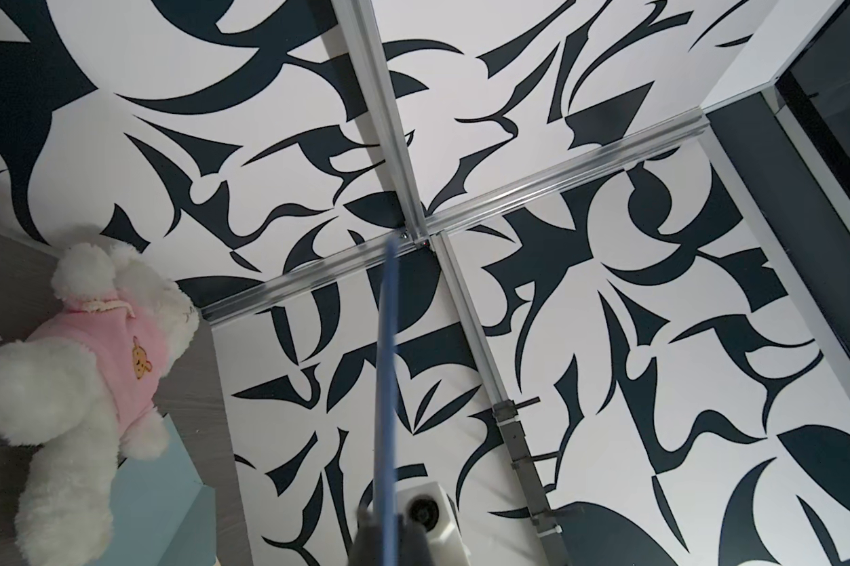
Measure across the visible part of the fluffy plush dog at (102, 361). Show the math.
Real size ≈ 24.3 cm
Edges: (19, 502), (156, 272)
Apparent size = √((156 - 19)² + (502 - 272)²) = 268 px
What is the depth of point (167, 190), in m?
0.542
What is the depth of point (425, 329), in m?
0.808
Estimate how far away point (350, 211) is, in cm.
72.8
